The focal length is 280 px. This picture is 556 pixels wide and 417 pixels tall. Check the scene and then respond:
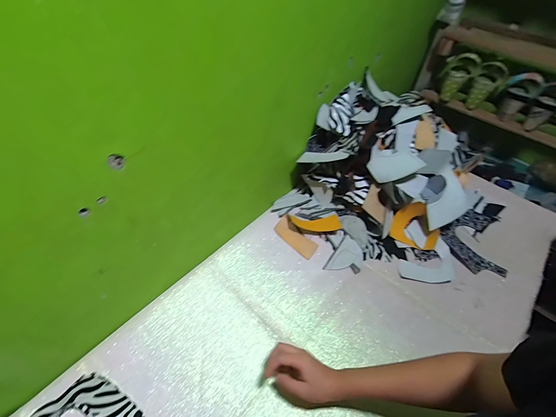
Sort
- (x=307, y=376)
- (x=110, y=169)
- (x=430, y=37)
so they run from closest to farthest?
(x=110, y=169) → (x=307, y=376) → (x=430, y=37)

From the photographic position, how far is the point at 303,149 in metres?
0.73

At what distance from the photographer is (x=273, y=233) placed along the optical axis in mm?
708

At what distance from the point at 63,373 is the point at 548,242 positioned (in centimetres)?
113.8

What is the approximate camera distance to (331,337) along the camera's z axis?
55.9 centimetres

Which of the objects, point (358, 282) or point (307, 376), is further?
point (358, 282)

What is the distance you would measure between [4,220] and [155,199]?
17.2cm

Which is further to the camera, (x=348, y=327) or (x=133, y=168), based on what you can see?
(x=348, y=327)

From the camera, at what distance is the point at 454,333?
0.58 m

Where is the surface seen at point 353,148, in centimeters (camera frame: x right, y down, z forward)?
(17.3, -13.6, 64.5)

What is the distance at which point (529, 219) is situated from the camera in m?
0.79

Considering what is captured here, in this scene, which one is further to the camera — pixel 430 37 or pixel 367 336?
pixel 430 37

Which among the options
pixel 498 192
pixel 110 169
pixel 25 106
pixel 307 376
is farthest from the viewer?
pixel 498 192

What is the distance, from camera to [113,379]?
483mm

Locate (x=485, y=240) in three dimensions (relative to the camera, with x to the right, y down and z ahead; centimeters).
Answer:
(53.7, 8.2, 73.2)

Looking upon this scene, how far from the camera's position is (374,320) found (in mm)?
584

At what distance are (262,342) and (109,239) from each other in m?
0.33

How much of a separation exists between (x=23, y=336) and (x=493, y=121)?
4.254 feet

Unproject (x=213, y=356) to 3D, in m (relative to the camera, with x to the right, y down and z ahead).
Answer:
(-0.120, 0.277, 0.528)

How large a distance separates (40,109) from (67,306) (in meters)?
0.30

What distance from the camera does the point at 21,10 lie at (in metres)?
0.23

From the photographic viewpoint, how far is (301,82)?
621 mm

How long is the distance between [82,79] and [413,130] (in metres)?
0.65
